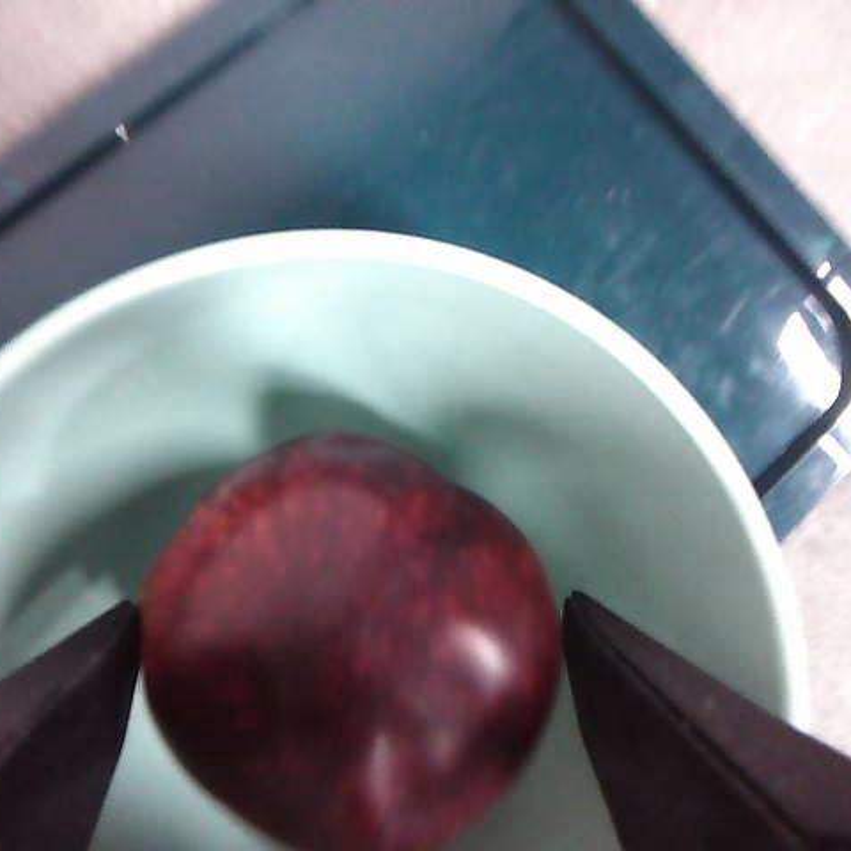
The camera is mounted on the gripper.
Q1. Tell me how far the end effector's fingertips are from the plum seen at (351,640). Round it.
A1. About 3 cm straight-line.

